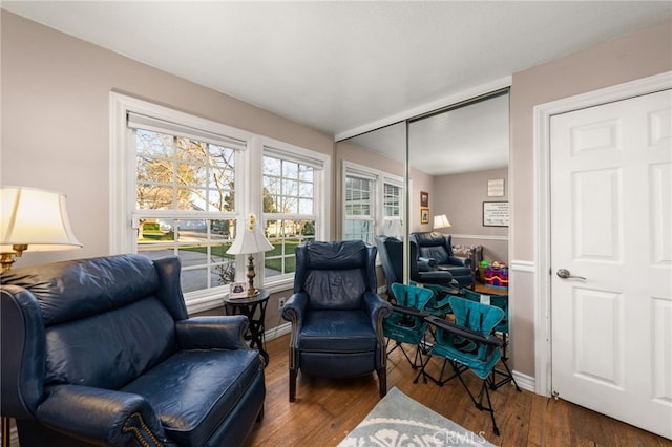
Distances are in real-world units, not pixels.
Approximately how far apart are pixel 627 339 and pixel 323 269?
2177 mm

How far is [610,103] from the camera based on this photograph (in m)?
1.61

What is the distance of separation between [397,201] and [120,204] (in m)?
2.56

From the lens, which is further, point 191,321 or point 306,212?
point 306,212

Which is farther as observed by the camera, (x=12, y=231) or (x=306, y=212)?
(x=306, y=212)

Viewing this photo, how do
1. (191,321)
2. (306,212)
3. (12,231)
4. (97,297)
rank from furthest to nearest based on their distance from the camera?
(306,212) → (191,321) → (97,297) → (12,231)

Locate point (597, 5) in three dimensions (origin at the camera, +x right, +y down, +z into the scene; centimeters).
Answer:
(144, -120, 136)

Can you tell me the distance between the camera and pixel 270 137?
2.68 m

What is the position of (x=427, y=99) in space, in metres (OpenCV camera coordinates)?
(0.90, -1.21, 2.40)

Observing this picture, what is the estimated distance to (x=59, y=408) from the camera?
3.02 ft

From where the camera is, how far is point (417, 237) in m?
2.70

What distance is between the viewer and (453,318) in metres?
2.62

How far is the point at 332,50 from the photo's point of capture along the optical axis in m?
1.73

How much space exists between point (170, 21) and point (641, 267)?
325 cm

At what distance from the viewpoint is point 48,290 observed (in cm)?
115

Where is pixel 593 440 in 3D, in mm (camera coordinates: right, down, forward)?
(1518, 1276, 1451)

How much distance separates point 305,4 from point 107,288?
74.7 inches

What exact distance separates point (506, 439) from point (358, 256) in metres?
1.59

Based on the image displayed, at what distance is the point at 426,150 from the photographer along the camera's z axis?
2715 mm

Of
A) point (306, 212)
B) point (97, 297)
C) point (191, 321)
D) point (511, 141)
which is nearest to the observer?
point (97, 297)

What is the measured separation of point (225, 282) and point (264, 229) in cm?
67

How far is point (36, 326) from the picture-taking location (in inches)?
40.3

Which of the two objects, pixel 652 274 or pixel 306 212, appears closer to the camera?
pixel 652 274
